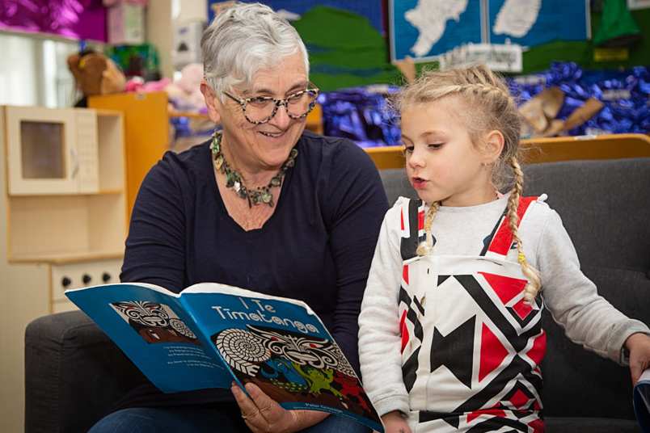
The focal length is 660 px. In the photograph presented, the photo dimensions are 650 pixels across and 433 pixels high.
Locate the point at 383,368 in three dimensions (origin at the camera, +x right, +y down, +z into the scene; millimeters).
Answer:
(94, 245, 1062)

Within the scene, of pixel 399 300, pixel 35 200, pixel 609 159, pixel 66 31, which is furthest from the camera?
pixel 66 31

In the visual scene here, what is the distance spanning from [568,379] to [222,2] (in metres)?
3.56

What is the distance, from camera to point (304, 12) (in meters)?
4.02

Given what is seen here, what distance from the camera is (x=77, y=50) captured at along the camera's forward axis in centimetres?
465

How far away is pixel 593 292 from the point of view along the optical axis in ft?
3.42

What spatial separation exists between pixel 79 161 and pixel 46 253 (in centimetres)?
45

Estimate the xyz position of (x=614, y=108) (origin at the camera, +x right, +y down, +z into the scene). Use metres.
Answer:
(1.36, -0.51, 3.10)

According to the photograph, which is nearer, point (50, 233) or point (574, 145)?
point (574, 145)

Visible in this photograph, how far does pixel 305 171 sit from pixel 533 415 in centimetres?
62

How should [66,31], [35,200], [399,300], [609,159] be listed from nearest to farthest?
[399,300], [609,159], [35,200], [66,31]

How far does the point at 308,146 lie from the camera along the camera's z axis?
4.53ft

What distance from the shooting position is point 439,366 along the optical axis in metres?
1.04

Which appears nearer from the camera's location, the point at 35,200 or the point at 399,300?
the point at 399,300

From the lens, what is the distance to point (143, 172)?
11.0ft

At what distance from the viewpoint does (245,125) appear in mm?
1289

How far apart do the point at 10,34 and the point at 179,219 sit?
3.65 metres

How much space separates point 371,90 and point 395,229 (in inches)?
108

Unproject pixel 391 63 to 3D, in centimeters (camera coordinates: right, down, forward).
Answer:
(38, -88, 380)

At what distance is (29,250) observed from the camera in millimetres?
3039

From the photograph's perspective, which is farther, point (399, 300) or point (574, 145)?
point (574, 145)

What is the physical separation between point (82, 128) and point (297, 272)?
2.24m

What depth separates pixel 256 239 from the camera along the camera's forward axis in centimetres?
129
